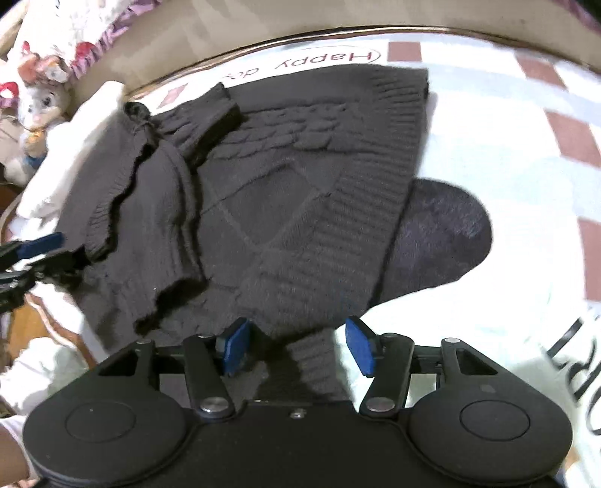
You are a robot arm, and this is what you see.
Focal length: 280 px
In this picture, how far from the camera is point (187, 318)?
20.8 cm
Point (402, 363) is how far from the camera?
7.6 cm
Does point (204, 79) fall at a range of less than 80 cm from the camera?
Yes
What's the distance between point (152, 169) and point (204, 79)?
28.2 cm
Find the depth of point (64, 181).
44.1 cm
